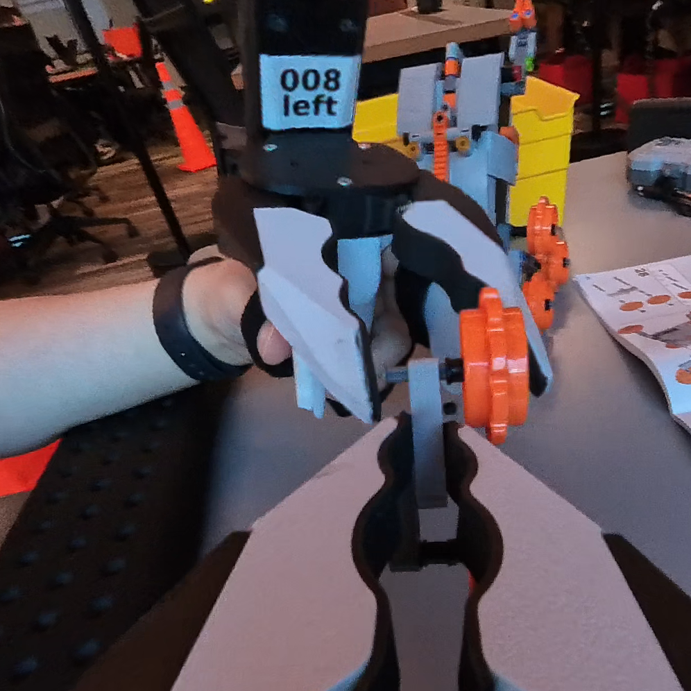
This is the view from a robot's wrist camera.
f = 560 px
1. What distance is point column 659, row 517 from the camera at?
Approximately 214 millimetres
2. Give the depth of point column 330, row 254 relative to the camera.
Approximately 206 millimetres
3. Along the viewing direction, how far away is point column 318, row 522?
Approximately 95 millimetres
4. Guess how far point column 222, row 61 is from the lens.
Approximately 1921 millimetres
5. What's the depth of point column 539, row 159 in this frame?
Approximately 489 millimetres
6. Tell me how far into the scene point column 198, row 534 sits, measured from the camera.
Approximately 279 millimetres
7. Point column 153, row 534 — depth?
Approximately 262 millimetres
